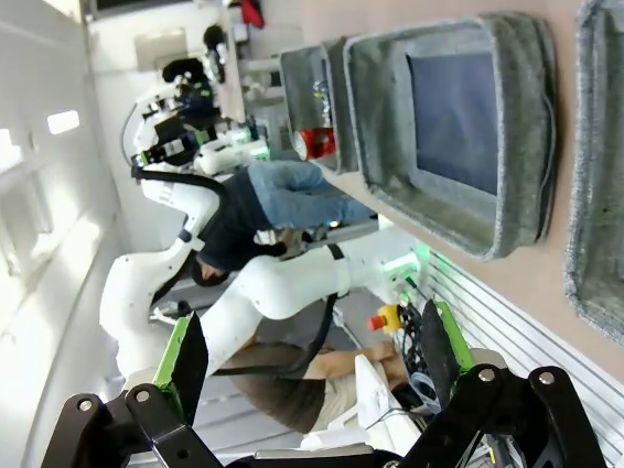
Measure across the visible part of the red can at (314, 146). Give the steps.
True span ~ 5.2 cm
Endpoints: (311, 128), (317, 158)
Span in the image = sqrt((317 - 311)**2 + (158 - 128)**2) = 31 px
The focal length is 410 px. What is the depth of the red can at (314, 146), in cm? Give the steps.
Distance from the camera = focal length * true span / span in the image = 410 * 5.2 / 31 = 68.8 cm
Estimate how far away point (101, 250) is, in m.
4.351
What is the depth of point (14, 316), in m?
2.147
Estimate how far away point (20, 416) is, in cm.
179.7
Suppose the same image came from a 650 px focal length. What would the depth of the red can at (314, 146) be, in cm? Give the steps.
Distance from the camera = focal length * true span / span in the image = 650 * 5.2 / 31 = 109.0 cm
